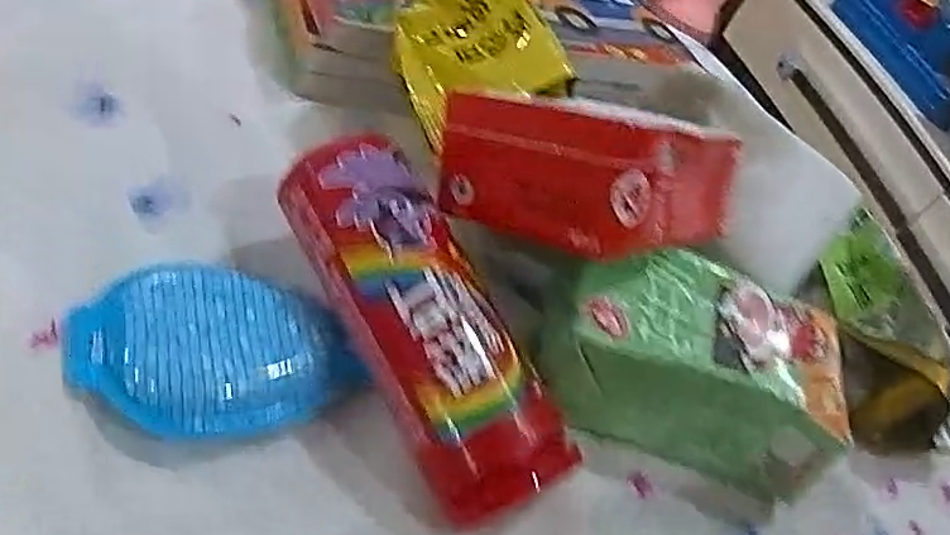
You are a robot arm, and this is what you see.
In which direction, left or right, would the blue packet need to slide to be horizontally centred in this wrist-camera image?
Answer:
right
In the picture, is the blue packet further left or further right than the red wrapper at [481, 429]?
Answer:
left
In the robot's view, is the red wrapper narrower than 0.07 metres?
Answer:
yes
